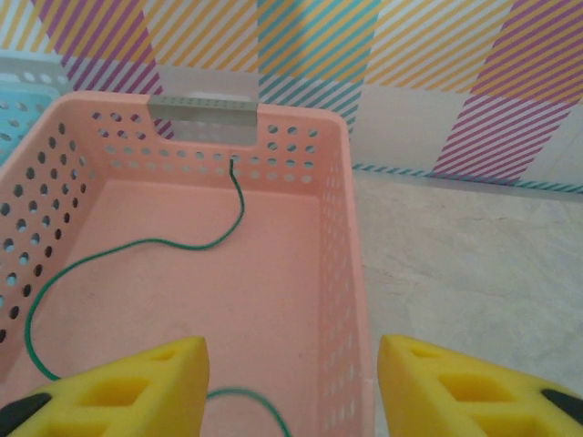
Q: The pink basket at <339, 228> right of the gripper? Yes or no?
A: yes
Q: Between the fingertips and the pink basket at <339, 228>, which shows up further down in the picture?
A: the fingertips
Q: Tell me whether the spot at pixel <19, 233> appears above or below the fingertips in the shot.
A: above
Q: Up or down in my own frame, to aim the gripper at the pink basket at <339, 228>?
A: down
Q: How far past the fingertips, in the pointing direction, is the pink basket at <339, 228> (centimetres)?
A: 12.7 cm
